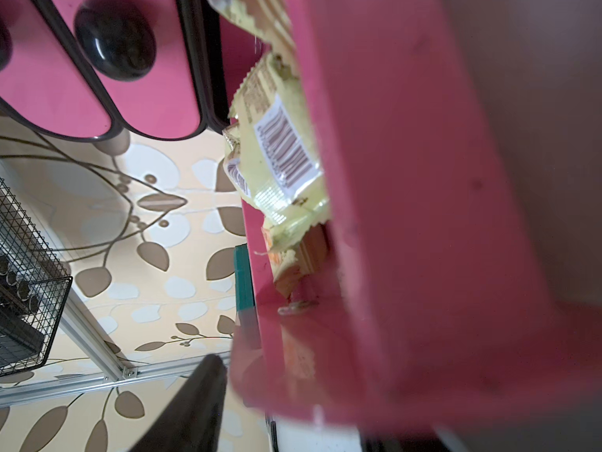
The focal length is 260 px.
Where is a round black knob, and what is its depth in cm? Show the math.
Location: (113, 30)
Endpoints: (86, 55), (146, 20)
Size in pixels = sqrt((146 - 86)^2 + (55 - 20)^2) = 69 px
True size: about 3.1 cm
Depth = focal length * true size / size in pixels = 260 * 3.1 / 69 = 11.7 cm
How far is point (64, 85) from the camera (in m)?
0.149
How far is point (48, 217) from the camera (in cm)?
41.0
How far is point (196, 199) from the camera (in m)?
0.440
